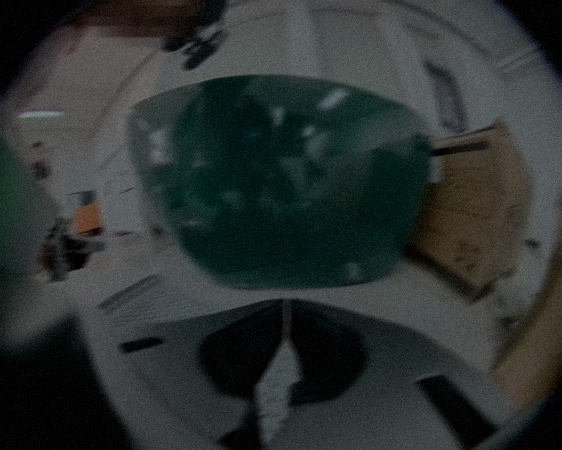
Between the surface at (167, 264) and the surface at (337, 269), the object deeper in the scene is the surface at (167, 264).
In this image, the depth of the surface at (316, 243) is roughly 32cm.
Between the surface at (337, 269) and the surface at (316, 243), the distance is 12cm.
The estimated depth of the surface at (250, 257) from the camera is 35cm.
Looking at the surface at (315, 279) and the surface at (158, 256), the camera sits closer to the surface at (315, 279).
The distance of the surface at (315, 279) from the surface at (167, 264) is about 71cm.
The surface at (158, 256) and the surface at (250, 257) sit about 73cm from each other.
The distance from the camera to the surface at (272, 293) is 40cm.
